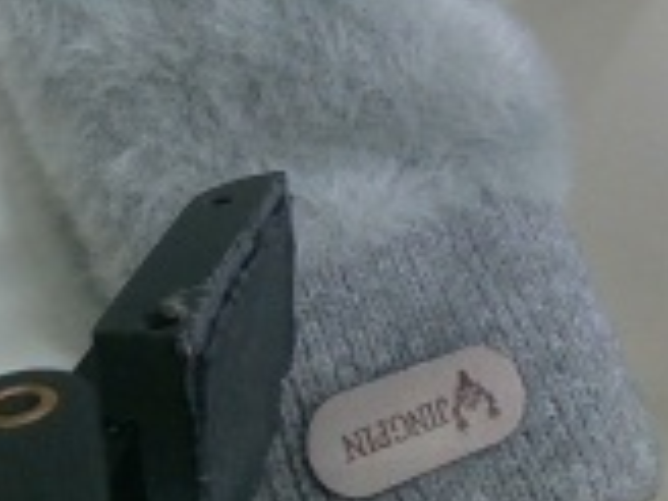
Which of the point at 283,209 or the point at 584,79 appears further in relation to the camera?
the point at 584,79

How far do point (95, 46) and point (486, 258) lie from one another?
0.272 feet

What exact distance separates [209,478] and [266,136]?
101 millimetres

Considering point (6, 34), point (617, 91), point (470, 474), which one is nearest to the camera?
point (470, 474)

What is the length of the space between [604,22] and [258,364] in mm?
154

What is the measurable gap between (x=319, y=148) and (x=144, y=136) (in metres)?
0.03

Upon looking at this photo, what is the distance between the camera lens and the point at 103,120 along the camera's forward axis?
0.17 metres

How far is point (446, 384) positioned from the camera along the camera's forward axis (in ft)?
0.51

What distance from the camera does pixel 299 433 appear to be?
151mm

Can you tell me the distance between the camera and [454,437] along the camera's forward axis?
153mm

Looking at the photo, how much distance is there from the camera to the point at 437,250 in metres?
0.16

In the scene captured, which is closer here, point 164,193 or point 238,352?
point 238,352

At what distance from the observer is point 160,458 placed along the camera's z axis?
73 mm

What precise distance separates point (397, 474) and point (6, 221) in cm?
10.3

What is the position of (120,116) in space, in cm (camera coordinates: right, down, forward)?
(-3.9, -2.5, 16.9)

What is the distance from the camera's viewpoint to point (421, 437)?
153 millimetres

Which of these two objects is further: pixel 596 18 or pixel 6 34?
pixel 596 18

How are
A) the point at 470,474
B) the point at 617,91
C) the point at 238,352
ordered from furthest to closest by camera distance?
1. the point at 617,91
2. the point at 470,474
3. the point at 238,352

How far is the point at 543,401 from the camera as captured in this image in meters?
0.15

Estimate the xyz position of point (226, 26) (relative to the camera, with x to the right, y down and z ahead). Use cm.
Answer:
(-2.0, -4.2, 16.6)

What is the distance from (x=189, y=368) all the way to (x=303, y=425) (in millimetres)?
83

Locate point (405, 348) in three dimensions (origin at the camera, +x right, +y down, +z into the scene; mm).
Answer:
(13, 17, 156)

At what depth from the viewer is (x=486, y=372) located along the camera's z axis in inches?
6.14
